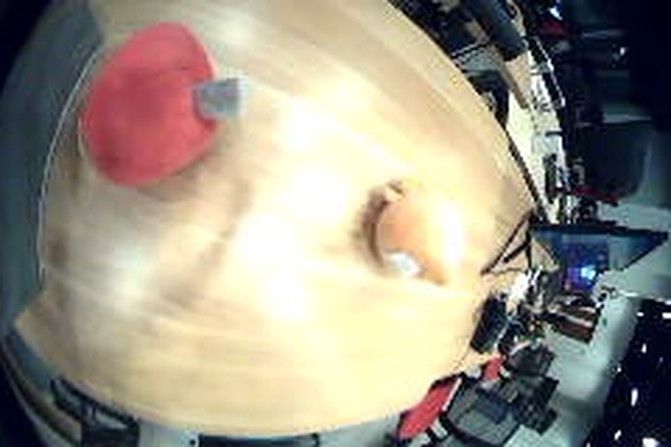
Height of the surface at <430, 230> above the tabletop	0.092 meters.
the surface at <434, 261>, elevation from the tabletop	0.101 meters.
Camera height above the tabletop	0.228 meters.
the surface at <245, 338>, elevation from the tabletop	0.000 meters.
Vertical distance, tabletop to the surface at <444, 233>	0.102 meters.
